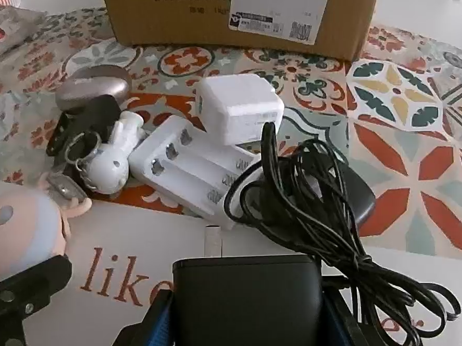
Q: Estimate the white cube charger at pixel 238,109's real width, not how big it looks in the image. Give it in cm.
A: ~5.0 centimetres
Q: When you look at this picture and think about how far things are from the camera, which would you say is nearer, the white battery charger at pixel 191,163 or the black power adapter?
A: the black power adapter
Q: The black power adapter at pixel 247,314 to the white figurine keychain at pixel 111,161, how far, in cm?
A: ~11.5 centimetres
